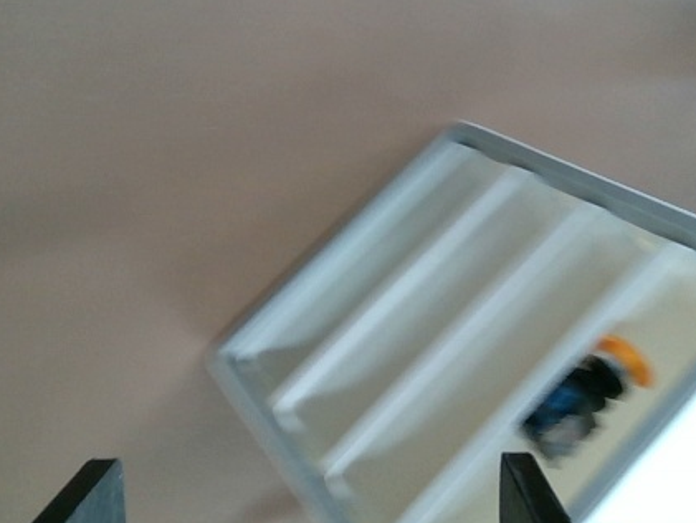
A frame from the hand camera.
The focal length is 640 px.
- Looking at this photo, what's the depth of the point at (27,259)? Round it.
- About 40 centimeters
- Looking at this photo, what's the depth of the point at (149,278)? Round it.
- About 45 centimeters
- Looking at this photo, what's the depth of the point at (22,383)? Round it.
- About 44 centimeters
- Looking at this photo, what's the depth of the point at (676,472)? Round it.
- About 35 centimeters
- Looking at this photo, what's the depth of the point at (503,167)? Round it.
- About 50 centimeters
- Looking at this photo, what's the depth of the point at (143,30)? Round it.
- About 37 centimeters
